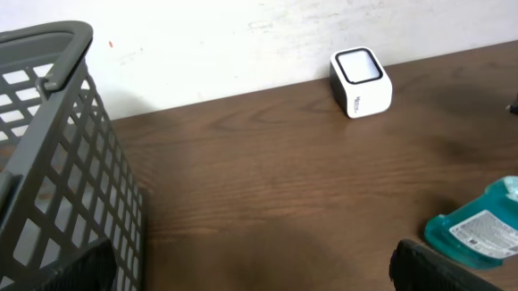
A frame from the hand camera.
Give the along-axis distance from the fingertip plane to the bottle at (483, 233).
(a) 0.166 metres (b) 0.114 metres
a
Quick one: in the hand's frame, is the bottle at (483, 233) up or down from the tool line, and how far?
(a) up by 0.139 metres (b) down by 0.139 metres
b
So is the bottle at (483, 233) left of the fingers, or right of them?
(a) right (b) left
a
